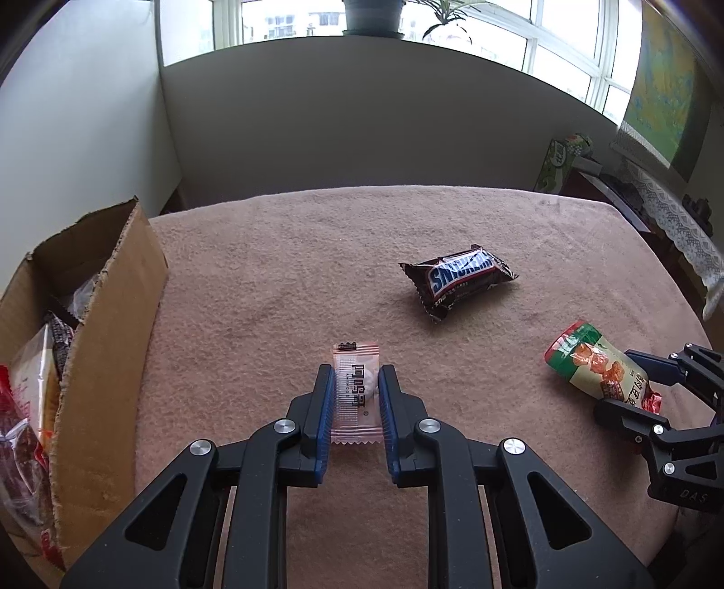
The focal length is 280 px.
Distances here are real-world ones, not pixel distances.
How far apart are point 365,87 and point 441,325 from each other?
0.61m

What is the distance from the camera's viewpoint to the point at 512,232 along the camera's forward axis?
22.6cm

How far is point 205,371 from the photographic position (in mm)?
131

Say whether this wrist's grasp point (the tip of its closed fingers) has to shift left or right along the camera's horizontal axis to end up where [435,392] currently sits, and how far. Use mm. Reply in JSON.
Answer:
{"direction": "right", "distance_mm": 40}

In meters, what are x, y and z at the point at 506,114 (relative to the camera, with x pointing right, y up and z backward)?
(0.425, 0.528, -0.574)

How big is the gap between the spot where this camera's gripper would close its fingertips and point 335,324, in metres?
0.04

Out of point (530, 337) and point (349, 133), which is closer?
point (530, 337)

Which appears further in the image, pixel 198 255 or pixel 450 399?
pixel 198 255

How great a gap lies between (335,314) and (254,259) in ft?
0.25

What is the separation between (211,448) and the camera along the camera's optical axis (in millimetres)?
64

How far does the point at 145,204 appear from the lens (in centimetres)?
41.3

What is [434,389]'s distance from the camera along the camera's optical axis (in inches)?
5.23

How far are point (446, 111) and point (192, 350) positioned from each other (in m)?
0.74

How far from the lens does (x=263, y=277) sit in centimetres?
17.6

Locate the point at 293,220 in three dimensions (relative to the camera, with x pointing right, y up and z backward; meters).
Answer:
(-0.052, 0.066, -0.218)

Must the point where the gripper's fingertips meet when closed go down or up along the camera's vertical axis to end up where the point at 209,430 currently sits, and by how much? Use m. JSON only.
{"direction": "down", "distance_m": 0.028}

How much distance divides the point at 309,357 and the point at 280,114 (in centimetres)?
61.1

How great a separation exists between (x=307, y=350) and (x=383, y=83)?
0.64m

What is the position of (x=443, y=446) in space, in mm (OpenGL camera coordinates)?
(25, -41, -69)

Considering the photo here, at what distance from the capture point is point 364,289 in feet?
0.57

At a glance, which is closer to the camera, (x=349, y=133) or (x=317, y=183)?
(x=349, y=133)

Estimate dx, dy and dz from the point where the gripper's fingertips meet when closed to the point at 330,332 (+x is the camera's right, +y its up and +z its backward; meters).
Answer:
(-0.014, 0.018, -0.022)

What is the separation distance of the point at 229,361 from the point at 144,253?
89mm

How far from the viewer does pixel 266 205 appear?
0.23 m

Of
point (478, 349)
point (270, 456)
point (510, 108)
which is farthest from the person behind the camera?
point (510, 108)

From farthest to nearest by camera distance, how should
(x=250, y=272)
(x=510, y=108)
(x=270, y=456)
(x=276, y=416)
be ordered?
(x=510, y=108)
(x=250, y=272)
(x=276, y=416)
(x=270, y=456)

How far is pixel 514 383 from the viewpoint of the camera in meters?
0.13
